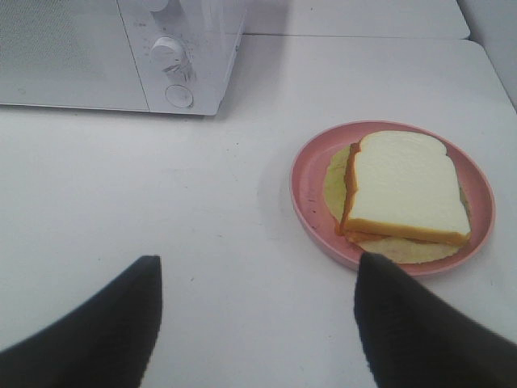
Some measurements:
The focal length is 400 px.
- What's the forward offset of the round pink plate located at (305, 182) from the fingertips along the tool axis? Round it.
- 13 in forward.
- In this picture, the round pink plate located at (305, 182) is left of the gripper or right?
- Confirmed: right.
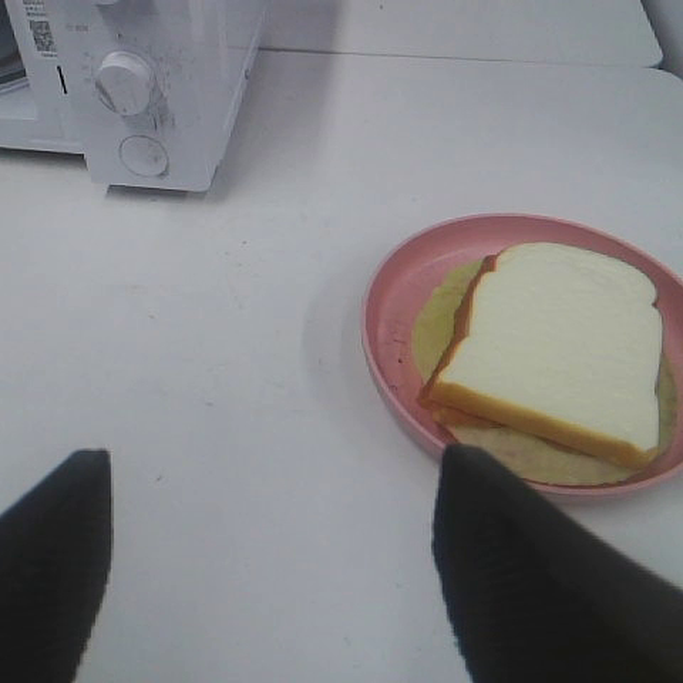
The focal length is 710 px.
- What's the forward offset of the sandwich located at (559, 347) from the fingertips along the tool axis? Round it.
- 10 in forward.
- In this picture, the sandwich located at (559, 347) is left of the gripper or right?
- Confirmed: right.
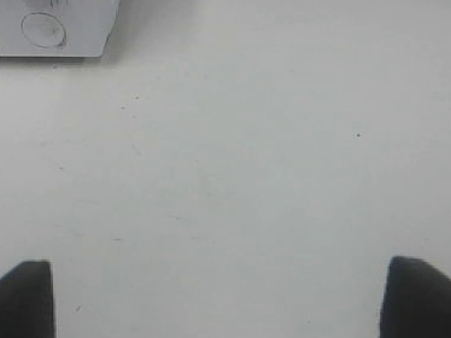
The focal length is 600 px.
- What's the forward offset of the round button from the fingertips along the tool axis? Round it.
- 16 in forward.
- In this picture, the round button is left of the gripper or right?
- Confirmed: left.
